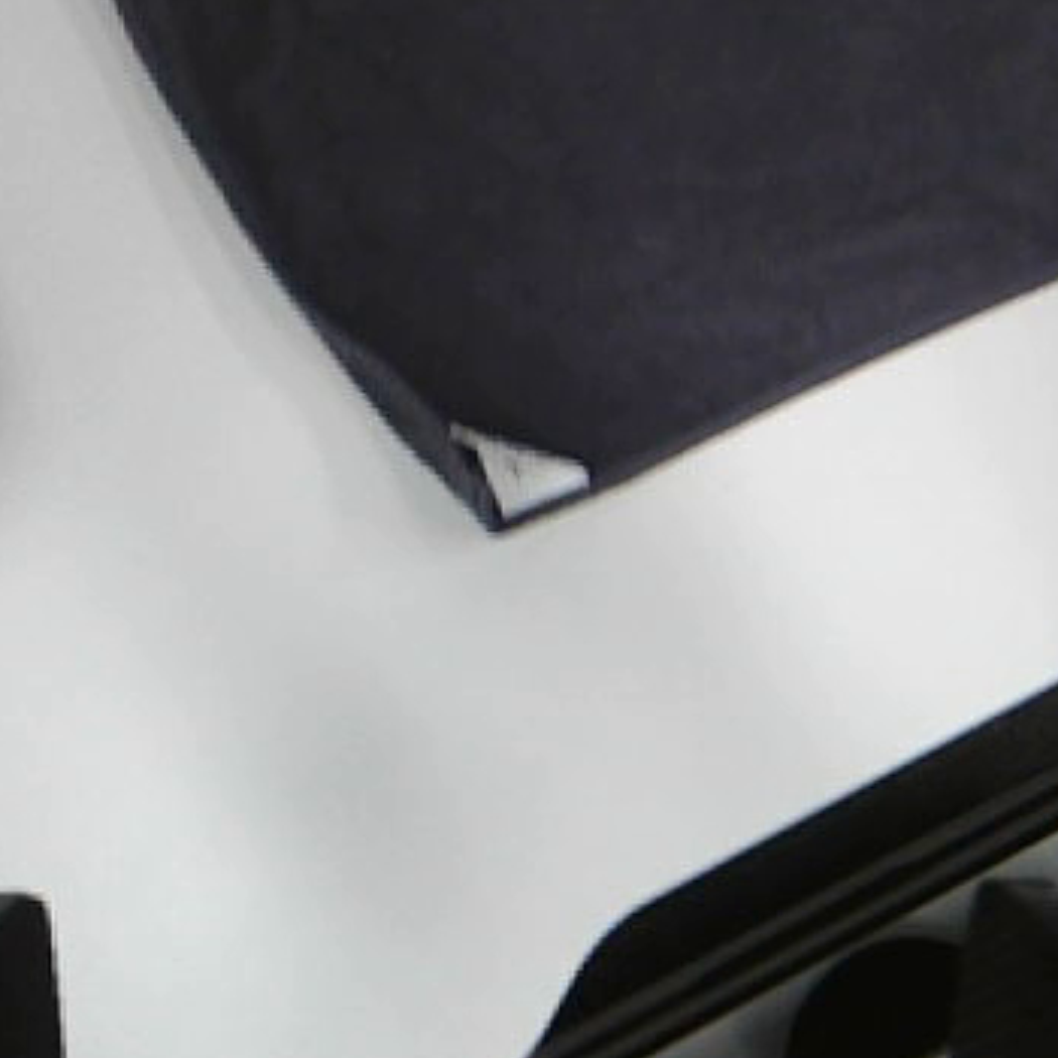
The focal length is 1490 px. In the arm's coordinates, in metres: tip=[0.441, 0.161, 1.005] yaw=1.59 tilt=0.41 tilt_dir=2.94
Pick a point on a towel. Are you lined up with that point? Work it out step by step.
Towel: at (757, 152)
Going straight down, the gripper lands at: (385, 754)
Gap right in the picture ≈ 0.099 m
Gap up in the picture ≈ 0.166 m
Picture right, in the arm's axes = (cos(yaw), sin(yaw)) = (cos(1.59), sin(1.59)) = (-0.019, 1.000)
Picture up, in the arm's axes = (-sin(yaw), cos(yaw)) = (-1.000, -0.019)
Move = gap right × picture right + gap up × picture up = 0.099 × (-0.019, 1.000) + 0.166 × (-1.000, -0.019) = (-0.168, 0.096) m
New position = tip + move = (0.441, 0.161) + (-0.168, 0.096) = (0.273, 0.257) m
Length of the move = √((-0.168)² + 0.096²) = 0.193 m
Lined up (within 0.02 m)? 0.193 ≥ 0.02, so no
